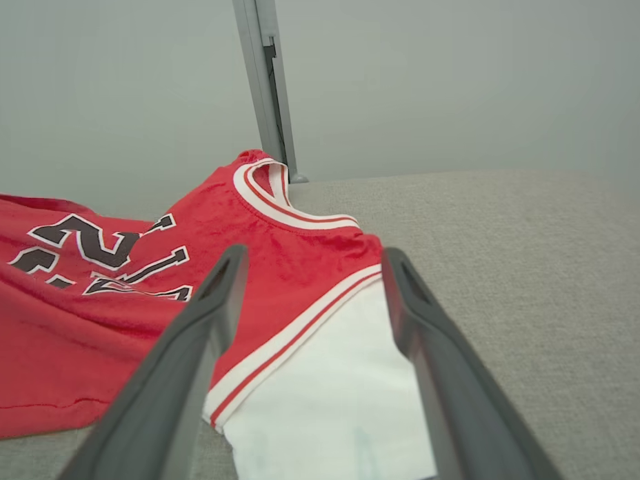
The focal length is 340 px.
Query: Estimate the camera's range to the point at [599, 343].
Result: It's 190 millimetres away.
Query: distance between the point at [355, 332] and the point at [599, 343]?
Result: Somewhere around 140 millimetres.
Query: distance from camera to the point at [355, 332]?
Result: Estimated at 204 millimetres.
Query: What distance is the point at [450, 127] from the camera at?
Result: The depth is 621 millimetres.
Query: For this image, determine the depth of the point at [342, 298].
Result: Roughly 224 millimetres from the viewpoint.
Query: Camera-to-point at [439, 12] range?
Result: Around 519 millimetres.
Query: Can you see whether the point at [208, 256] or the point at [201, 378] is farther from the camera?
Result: Looks like the point at [208, 256].
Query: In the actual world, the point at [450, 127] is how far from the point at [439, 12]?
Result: Roughly 188 millimetres.
